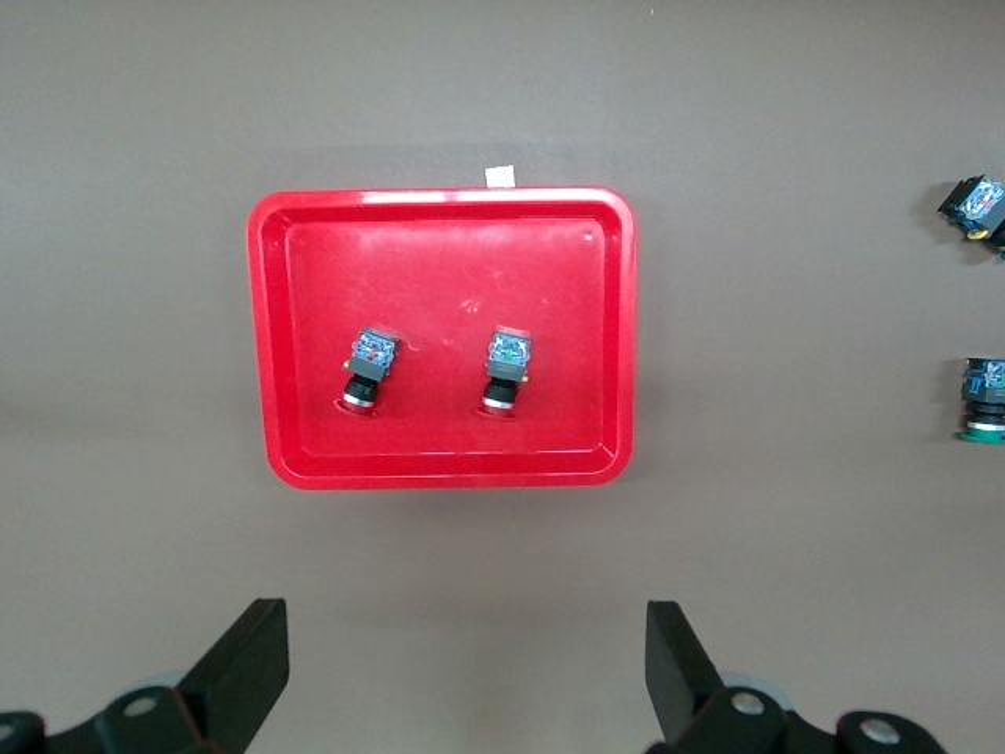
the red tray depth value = 0.55 metres.
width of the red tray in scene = 0.33 metres.
